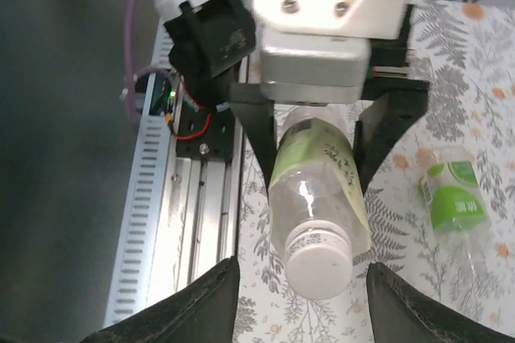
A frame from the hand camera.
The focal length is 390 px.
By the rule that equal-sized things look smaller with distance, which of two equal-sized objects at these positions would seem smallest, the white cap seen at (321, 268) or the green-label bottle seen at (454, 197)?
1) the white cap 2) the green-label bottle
2)

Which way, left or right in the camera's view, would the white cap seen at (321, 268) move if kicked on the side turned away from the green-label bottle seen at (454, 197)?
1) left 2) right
2)

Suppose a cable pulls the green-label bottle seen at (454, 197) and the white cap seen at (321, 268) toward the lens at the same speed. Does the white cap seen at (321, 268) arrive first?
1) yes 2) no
1)

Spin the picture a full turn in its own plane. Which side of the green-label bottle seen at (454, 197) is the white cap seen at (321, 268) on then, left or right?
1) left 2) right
1)

